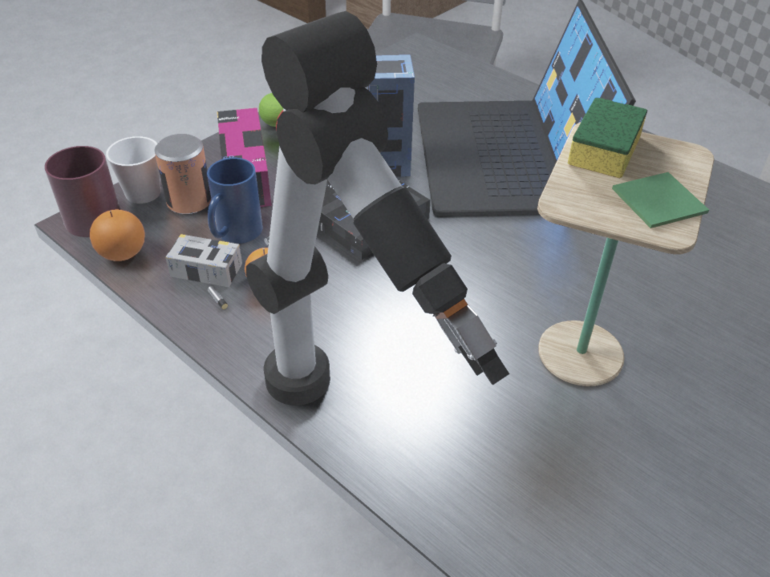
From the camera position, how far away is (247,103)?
3.13 meters

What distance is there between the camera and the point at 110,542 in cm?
177.4

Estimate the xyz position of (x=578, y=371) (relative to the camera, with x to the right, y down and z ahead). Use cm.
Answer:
(25.4, 10.9, 102.7)

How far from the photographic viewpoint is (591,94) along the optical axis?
1.26 m

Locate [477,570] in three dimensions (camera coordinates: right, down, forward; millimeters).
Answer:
(99, 302, 837)

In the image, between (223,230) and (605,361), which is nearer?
(605,361)

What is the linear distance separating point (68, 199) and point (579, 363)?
2.558 ft

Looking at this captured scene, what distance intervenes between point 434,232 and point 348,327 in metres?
0.47

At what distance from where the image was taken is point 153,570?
172.7cm

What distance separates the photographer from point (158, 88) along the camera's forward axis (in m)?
3.21

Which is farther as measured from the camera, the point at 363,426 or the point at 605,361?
the point at 605,361

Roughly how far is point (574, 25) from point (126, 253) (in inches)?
33.53

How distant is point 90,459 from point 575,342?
1360 millimetres

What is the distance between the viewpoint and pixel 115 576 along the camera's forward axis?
1.72 m

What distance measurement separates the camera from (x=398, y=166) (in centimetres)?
132.9

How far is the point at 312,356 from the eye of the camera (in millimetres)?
970

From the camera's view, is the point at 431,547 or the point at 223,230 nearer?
the point at 431,547
